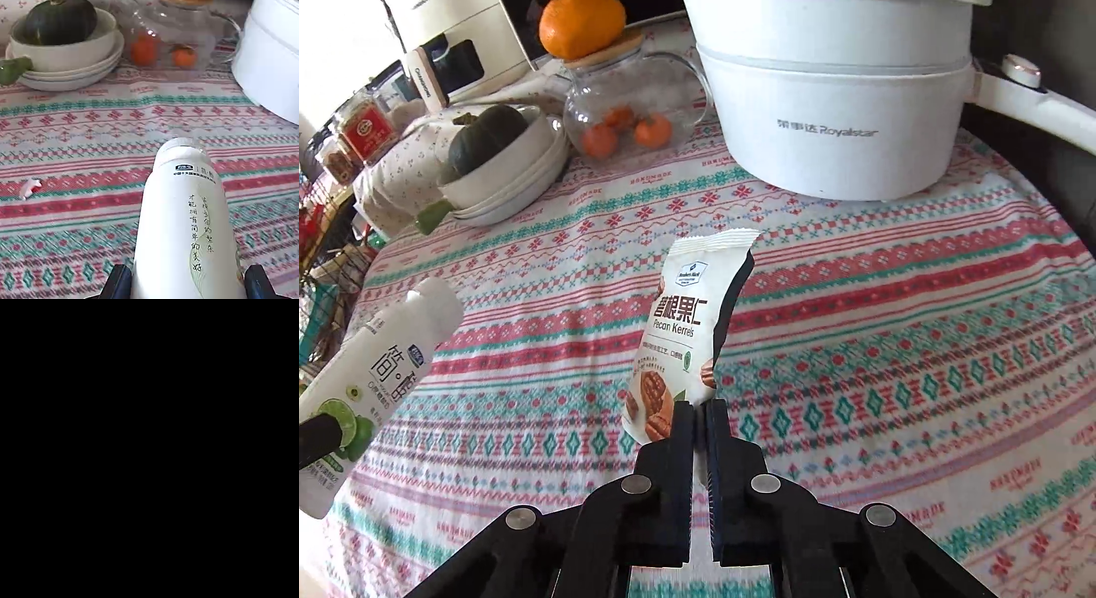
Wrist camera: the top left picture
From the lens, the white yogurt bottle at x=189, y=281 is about 0.09 m away.
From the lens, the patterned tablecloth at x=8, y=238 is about 0.23 m away.
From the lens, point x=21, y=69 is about 0.31 m away.
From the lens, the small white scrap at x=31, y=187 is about 0.26 m away.
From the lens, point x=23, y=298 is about 0.19 m away.
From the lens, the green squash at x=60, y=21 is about 0.33 m away.
